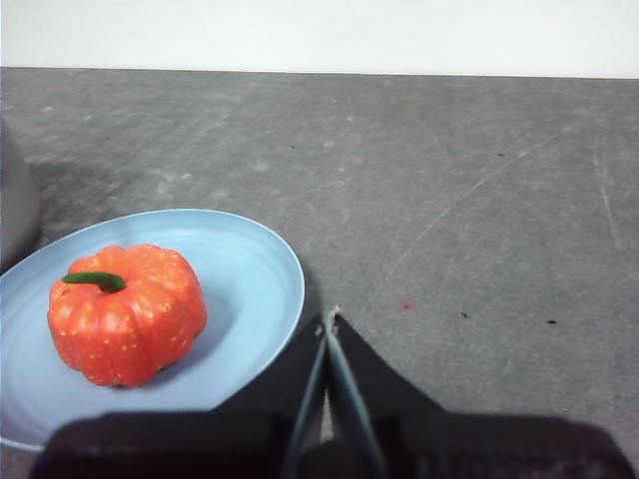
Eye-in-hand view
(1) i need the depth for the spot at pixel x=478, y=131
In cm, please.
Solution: 52.7 centimetres from the camera.
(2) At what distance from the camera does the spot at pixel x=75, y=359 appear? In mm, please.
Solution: The depth is 232 millimetres.
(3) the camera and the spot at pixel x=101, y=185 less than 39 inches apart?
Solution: Yes.
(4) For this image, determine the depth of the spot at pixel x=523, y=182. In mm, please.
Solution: 427 millimetres, roughly.
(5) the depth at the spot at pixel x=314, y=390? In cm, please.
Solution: Approximately 9.9 centimetres.
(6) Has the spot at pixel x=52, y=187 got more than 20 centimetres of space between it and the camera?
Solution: Yes.
